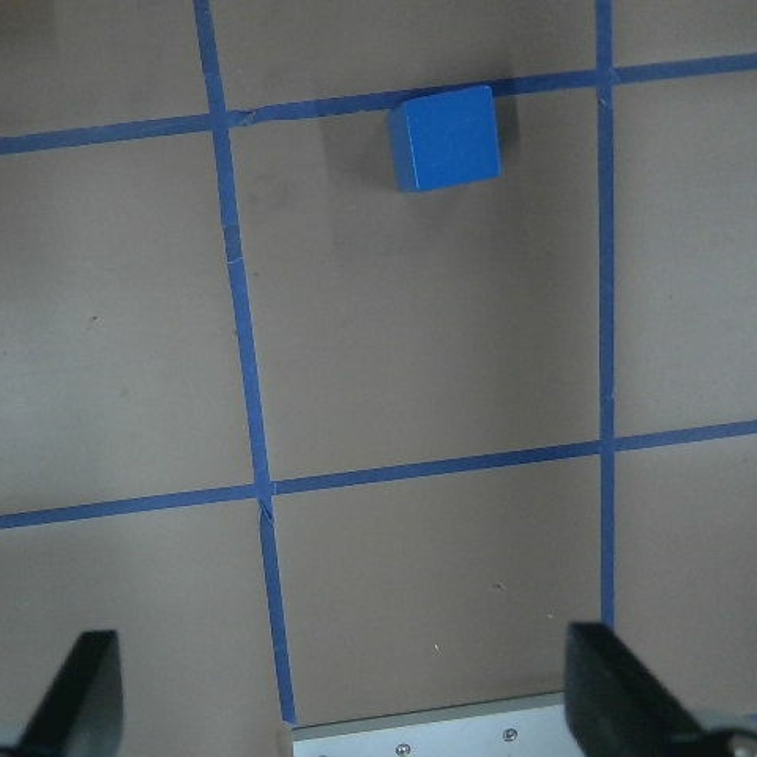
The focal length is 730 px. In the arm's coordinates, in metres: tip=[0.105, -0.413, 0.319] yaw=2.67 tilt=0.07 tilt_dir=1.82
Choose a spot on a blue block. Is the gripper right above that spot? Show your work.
Blue block: pixel (443, 134)
Going straight down, the gripper lands at: (279, 385)
Offset right in the image ≈ 0.092 m
Offset up in the image ≈ 0.147 m
Image right, in the arm's axes = (cos(yaw), sin(yaw)) = (cos(2.67), sin(2.67)) = (-0.891, 0.454)
Image up, in the arm's axes = (-sin(yaw), cos(yaw)) = (-0.454, -0.891)
Move = offset right × image right + offset up × image up = 0.092 × (-0.891, 0.454) + 0.147 × (-0.454, -0.891) = (-0.149, -0.089) m
Target = tip + move = (0.105, -0.413) + (-0.149, -0.089) = (-0.044, -0.502) m
Distance to move = √((-0.149)² + (-0.089)²) = 0.174 m
Lined up (within 0.02 m)? 0.174 ≥ 0.02, so no
